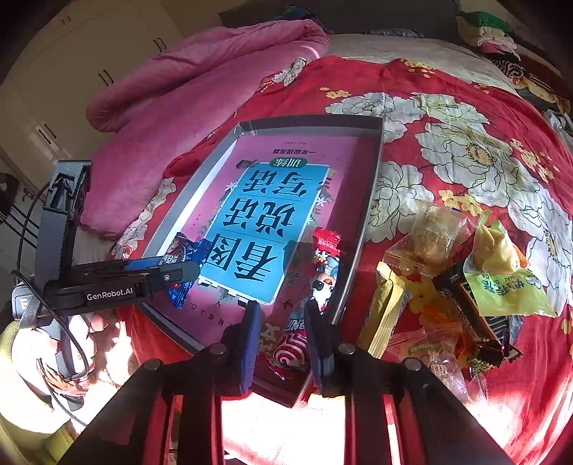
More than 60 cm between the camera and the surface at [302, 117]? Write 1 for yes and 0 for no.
0
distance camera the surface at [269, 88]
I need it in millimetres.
409 mm
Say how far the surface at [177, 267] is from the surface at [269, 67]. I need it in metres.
0.587 m
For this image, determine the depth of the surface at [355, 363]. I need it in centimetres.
6.9 cm
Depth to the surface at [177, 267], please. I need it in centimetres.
16.8 cm
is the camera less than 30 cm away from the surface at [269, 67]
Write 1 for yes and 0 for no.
0
